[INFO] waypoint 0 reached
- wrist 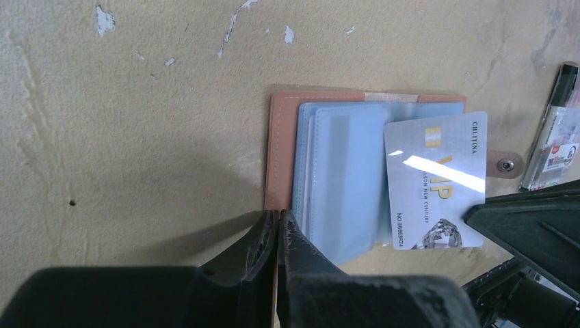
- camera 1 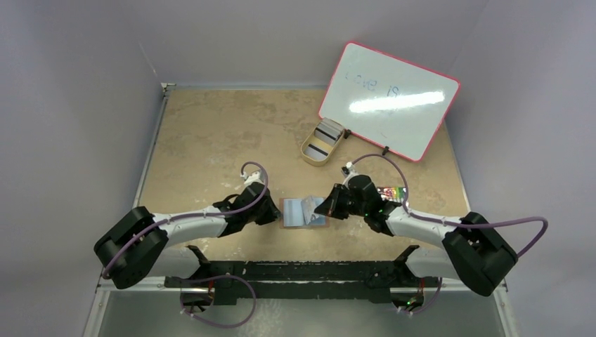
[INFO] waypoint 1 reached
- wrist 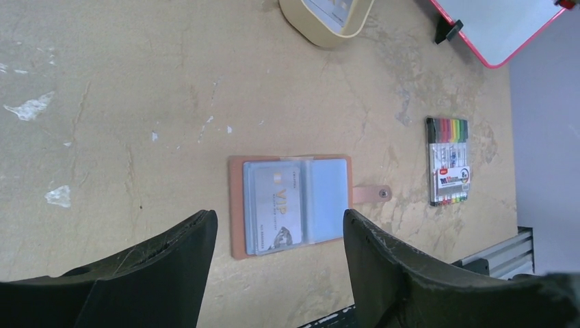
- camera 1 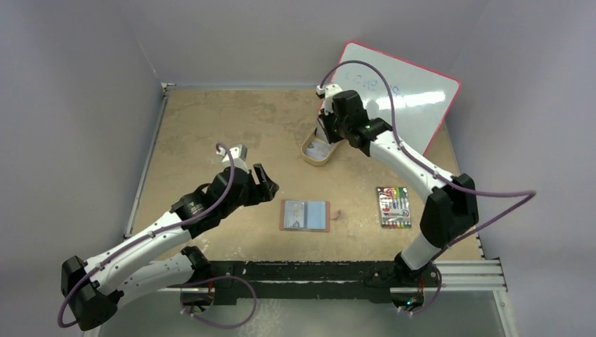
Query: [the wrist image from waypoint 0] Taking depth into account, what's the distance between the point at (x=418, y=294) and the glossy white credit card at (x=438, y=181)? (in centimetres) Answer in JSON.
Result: {"estimate_cm": 16.0}
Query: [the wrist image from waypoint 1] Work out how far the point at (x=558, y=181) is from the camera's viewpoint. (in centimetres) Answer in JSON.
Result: {"estimate_cm": 58.2}
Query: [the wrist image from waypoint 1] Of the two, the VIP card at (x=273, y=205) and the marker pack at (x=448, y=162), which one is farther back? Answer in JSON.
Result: {"estimate": "marker pack"}
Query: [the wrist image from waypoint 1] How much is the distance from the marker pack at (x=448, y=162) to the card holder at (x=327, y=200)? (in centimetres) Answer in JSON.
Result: {"estimate_cm": 24.8}
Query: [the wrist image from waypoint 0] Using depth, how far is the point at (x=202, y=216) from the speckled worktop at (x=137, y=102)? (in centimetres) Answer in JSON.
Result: {"estimate_cm": 5.6}
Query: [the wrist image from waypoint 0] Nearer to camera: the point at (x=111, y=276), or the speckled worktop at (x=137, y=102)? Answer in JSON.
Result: {"estimate": "point at (x=111, y=276)"}
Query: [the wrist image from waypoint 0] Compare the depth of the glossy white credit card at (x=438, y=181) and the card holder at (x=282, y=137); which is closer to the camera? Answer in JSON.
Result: {"estimate": "card holder"}
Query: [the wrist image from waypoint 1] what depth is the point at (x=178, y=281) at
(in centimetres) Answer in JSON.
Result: {"estimate_cm": 9.7}
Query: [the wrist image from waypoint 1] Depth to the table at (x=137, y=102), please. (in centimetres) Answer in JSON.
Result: {"estimate_cm": 25.7}
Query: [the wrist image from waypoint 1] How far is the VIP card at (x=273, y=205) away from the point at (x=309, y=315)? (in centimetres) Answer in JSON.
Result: {"estimate_cm": 14.6}
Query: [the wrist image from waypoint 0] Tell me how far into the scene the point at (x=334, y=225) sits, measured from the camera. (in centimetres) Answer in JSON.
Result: {"estimate_cm": 16.8}
